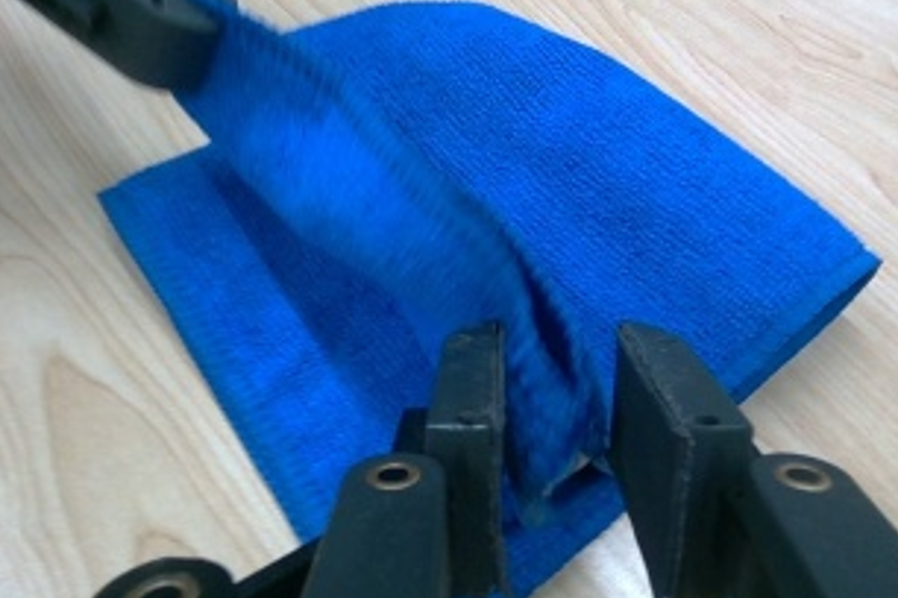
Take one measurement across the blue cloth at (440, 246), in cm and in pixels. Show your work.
Actual span ≈ 14.2 cm
Opposite edges: (245, 442), (620, 67)
Span in pixels = √((620 − 245)² + (442 − 67)²) = 530 px
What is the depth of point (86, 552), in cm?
13.5
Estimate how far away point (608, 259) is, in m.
0.16
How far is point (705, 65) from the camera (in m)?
0.24
